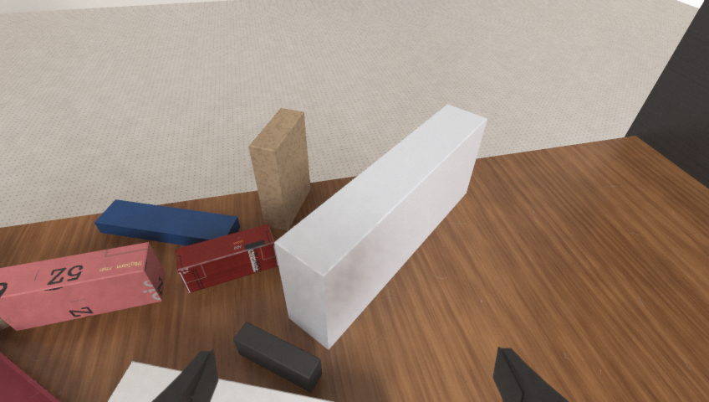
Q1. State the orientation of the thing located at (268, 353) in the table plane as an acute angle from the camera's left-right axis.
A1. ~26 deg

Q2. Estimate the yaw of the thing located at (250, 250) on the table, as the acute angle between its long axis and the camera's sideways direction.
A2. ~22 deg

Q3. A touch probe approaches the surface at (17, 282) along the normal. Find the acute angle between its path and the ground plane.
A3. ~90 deg

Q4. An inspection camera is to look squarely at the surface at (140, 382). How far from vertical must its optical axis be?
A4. ~0 deg

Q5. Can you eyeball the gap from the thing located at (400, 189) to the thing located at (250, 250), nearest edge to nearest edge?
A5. ~4.0 centimetres

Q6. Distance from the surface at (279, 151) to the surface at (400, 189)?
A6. ~9.7 centimetres

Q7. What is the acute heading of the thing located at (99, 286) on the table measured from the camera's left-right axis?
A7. ~15 deg

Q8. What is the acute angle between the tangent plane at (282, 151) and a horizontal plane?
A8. ~90 deg

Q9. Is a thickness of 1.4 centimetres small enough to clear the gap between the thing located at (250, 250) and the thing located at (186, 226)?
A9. no

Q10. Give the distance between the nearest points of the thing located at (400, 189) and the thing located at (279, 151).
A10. ~6.2 centimetres

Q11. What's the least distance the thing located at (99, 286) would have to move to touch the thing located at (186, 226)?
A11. ~2.9 centimetres

